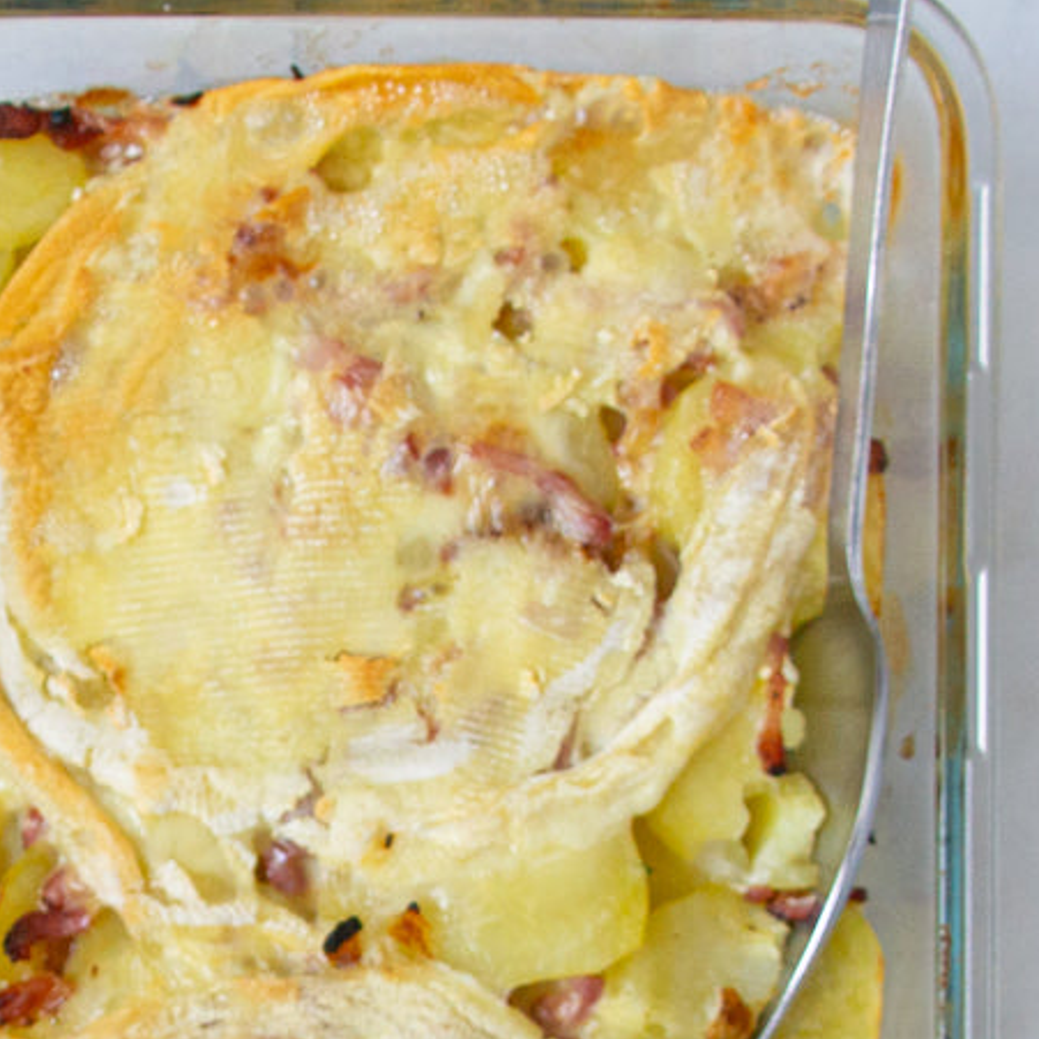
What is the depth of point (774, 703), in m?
0.807
